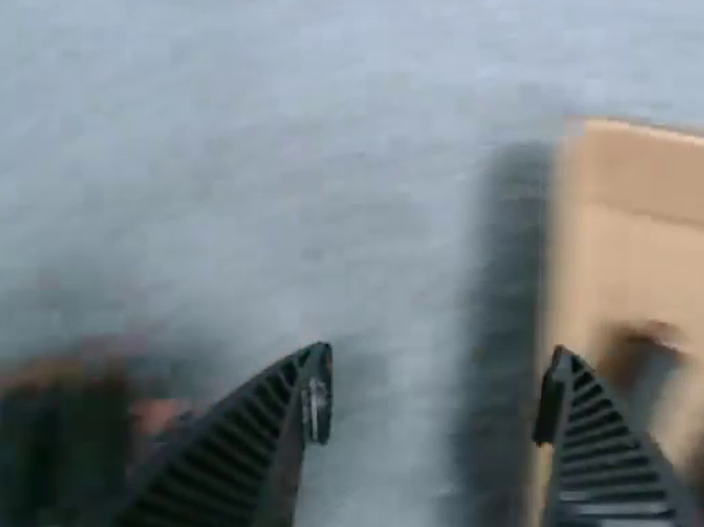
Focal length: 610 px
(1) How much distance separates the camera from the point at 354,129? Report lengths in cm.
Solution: 27.4cm
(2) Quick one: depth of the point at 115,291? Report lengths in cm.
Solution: 22.7cm
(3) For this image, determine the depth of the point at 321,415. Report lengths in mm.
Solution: 121mm
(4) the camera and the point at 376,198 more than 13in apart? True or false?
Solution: false
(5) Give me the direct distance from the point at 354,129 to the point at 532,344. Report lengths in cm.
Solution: 12.3cm
